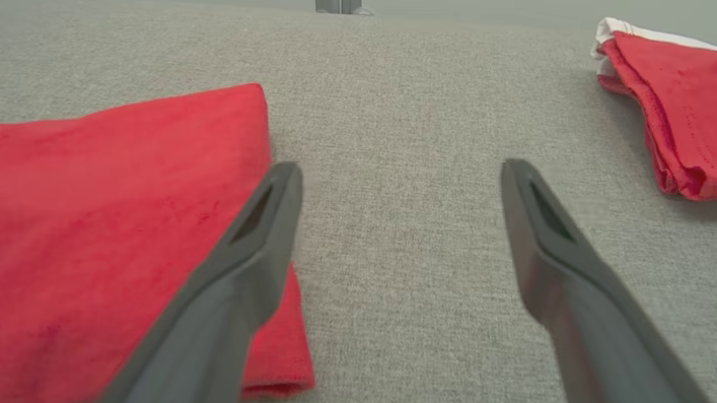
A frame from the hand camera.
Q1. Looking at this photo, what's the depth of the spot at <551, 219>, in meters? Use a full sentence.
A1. Along the camera's viewing axis, the spot at <551, 219> is 0.089 m out.

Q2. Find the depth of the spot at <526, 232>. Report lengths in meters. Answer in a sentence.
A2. The distance between the camera and the spot at <526, 232> comes out to 0.088 m.

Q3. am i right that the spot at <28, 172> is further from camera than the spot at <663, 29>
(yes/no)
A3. no

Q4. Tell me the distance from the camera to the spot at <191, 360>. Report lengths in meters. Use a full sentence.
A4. The distance from the camera to the spot at <191, 360> is 0.070 m.

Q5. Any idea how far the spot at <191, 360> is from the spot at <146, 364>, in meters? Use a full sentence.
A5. From the spot at <191, 360> to the spot at <146, 364> it is 0.005 m.

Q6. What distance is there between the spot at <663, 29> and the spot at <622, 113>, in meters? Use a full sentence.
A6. Between the spot at <663, 29> and the spot at <622, 113>, the distance is 0.545 m.

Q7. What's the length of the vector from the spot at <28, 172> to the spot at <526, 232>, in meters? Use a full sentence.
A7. The straight-line distance between the spot at <28, 172> and the spot at <526, 232> is 0.200 m.

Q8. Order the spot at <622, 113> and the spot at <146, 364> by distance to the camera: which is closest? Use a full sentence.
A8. Comparing how far the spot at <622, 113> and the spot at <146, 364> are from the camera, the nearer is the spot at <146, 364>.

